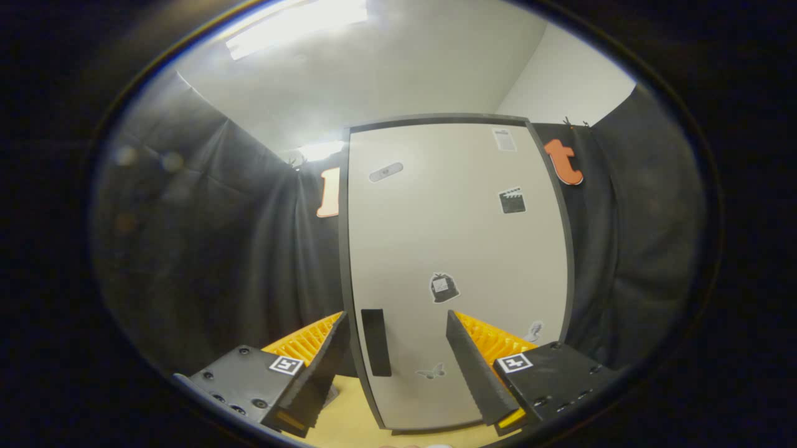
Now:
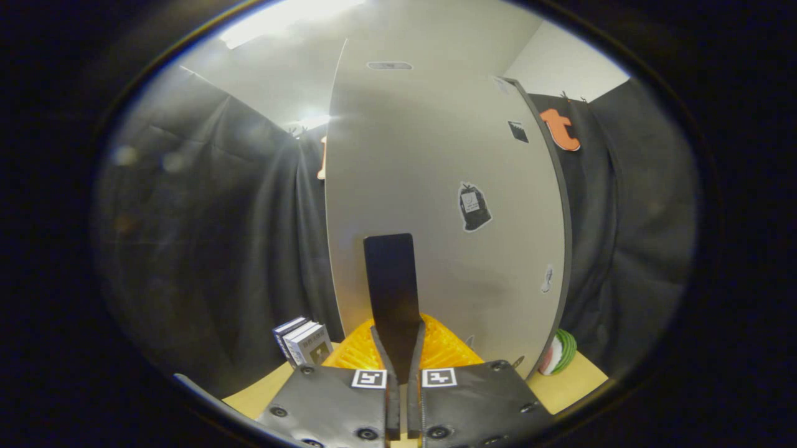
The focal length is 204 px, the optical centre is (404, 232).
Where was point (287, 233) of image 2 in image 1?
[286, 269]
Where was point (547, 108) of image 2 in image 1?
[550, 139]
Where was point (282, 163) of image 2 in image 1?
[281, 197]
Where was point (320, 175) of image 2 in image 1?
[319, 213]
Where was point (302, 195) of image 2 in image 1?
[301, 231]
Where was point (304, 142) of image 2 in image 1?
[303, 175]
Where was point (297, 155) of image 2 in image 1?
[297, 188]
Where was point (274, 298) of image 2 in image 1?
[273, 334]
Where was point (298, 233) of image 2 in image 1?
[297, 270]
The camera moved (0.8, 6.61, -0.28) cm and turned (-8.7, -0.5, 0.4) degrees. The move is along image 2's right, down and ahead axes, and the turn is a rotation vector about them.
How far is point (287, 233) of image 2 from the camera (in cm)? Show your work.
Same point in image 1: (286, 269)
Lens distortion: too large to triangulate
Depth ≈ 80.7 cm
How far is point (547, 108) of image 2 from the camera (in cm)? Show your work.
Same point in image 1: (550, 139)
Lens distortion: too large to triangulate
Depth ≈ 57.4 cm
